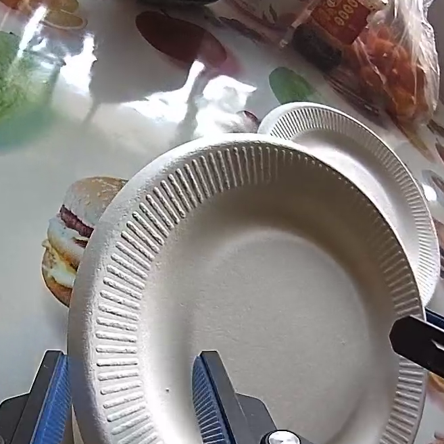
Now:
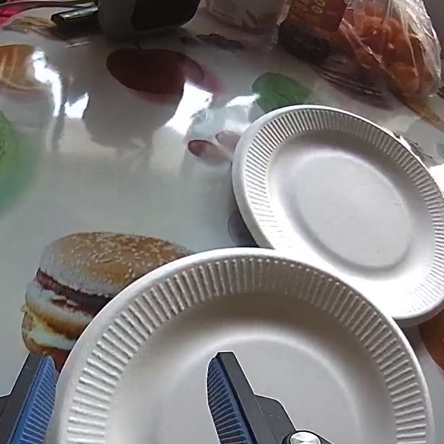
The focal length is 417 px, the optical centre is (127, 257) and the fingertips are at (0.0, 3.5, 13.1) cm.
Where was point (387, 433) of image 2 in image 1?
[367, 434]
